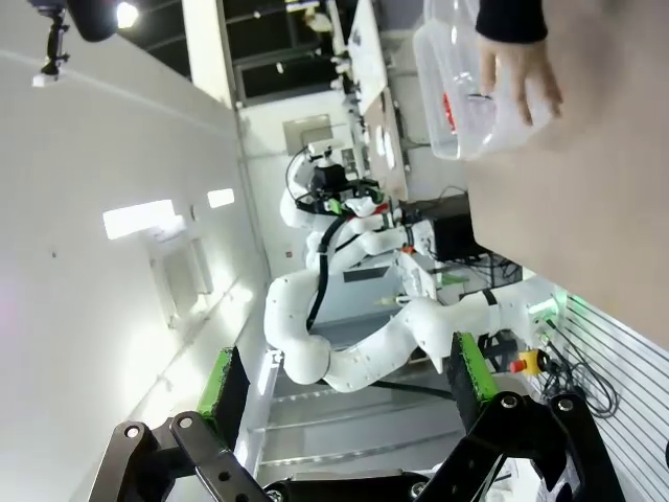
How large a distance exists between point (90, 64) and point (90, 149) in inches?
23.60

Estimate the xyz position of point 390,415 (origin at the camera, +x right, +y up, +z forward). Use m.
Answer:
(0.656, -1.853, 4.207)

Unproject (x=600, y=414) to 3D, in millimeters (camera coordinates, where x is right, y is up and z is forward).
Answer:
(632, -370, 692)

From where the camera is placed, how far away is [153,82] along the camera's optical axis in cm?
270.5

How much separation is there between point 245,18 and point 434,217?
4001mm

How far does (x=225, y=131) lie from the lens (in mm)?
4451

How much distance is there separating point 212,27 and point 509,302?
475.5 cm

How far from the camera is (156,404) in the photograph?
211.5 centimetres

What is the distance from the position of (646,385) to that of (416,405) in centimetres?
407.2

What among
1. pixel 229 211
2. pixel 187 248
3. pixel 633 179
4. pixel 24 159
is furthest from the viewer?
pixel 229 211

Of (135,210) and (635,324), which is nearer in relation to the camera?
(635,324)

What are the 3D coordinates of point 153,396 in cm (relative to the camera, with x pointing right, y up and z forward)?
(-115.3, -87.3, 210.9)

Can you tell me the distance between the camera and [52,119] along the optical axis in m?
1.528

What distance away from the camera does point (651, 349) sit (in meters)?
0.526

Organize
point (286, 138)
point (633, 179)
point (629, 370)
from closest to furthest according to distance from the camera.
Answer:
point (633, 179)
point (629, 370)
point (286, 138)

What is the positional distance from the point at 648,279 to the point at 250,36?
17.004 feet

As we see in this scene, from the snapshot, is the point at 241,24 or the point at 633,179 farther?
the point at 241,24

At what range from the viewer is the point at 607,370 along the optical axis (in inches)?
26.45

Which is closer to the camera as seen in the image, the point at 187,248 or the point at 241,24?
the point at 187,248

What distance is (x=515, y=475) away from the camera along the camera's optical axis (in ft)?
3.161

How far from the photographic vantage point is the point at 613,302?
0.474m

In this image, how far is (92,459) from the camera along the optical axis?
143.0cm

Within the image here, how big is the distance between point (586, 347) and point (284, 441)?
3.987 meters
